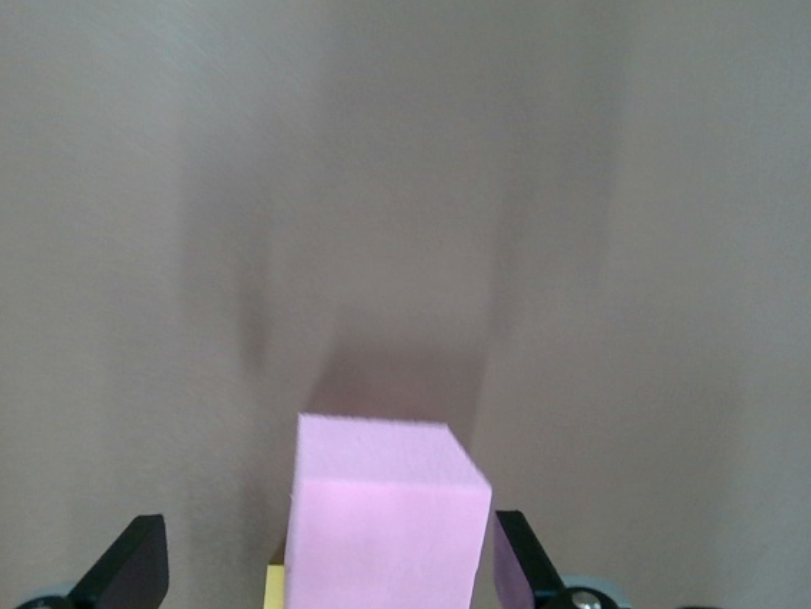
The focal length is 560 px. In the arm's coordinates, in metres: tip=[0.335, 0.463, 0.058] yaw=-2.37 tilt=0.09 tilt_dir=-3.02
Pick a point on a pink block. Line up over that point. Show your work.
Pink block: pixel (389, 507)
Where the gripper would land: (330, 521)
Offset right in the image ~ 0.018 m
Offset up in the image ~ 0.005 m
Image right, in the arm's axes = (cos(yaw), sin(yaw)) = (cos(-2.37), sin(-2.37)) = (-0.717, -0.697)
Image up, in the arm's axes = (-sin(yaw), cos(yaw)) = (0.697, -0.717)
Move = offset right * image right + offset up * image up = 0.018 * (-0.717, -0.697) + 0.005 * (0.697, -0.717) = (-0.009, -0.016) m
Target = tip + move = (0.335, 0.463) + (-0.009, -0.016) = (0.326, 0.447) m
Distance to move = sqrt((-0.009)**2 + (-0.016)**2) = 0.018 m
Lined up before the move (within 0.02 m)? 0.018 < 0.02, so yes
